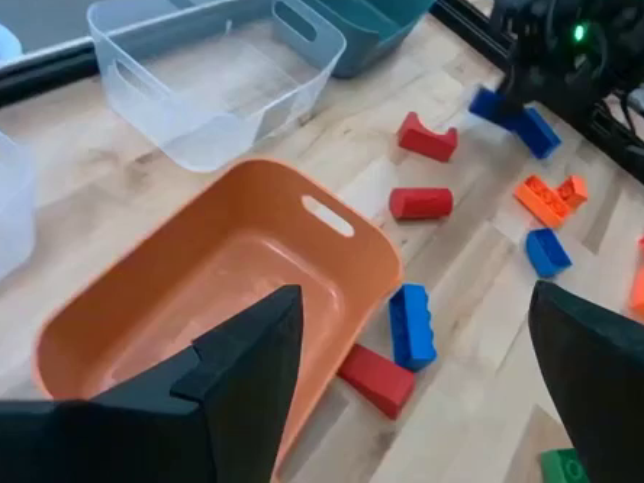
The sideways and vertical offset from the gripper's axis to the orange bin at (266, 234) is 10 cm left and 8 cm down.
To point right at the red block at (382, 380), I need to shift 0 cm left and 17 cm down.
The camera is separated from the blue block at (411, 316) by 37 cm.
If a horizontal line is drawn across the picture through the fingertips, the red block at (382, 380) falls below it.
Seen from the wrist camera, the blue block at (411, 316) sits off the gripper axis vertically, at 14 cm down.
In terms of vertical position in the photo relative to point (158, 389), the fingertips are further up.
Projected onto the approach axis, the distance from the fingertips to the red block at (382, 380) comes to 19 cm.
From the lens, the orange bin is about 39 cm away.
